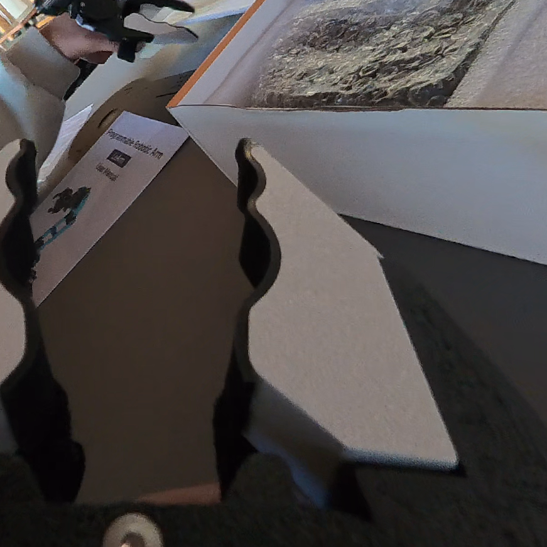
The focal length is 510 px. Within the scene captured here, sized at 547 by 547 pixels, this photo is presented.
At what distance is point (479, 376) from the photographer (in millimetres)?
83

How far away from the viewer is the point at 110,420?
0.310 metres

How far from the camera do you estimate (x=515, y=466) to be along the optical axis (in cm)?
7.4

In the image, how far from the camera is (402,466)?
0.071m

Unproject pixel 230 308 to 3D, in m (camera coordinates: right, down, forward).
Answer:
(-0.029, 0.019, 0.310)

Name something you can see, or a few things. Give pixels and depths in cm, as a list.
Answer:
- open white box [453, 171]: 20.4 cm

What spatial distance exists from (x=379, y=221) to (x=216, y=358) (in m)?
0.114

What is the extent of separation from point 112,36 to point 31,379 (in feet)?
1.888

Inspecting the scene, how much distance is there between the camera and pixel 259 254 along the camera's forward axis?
105mm

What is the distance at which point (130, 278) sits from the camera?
38.9cm

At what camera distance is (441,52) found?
0.228 metres

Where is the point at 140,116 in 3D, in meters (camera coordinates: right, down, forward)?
(-0.162, -0.193, 0.581)

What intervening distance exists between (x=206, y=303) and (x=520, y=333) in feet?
0.542

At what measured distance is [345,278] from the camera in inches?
3.71
